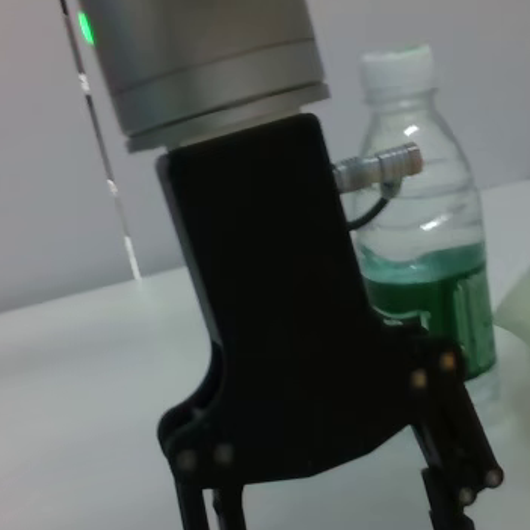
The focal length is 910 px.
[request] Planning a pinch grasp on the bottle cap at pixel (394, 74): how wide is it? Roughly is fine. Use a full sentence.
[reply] To fit around the bottle cap at pixel (394, 74), the fingers should spread 0.02 meters.
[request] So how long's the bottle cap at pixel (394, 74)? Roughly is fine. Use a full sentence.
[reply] From one end to the other, the bottle cap at pixel (394, 74) is roughly 0.03 meters.
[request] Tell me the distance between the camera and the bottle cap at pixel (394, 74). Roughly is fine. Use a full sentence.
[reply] In this image, the depth of the bottle cap at pixel (394, 74) is roughly 0.38 meters.
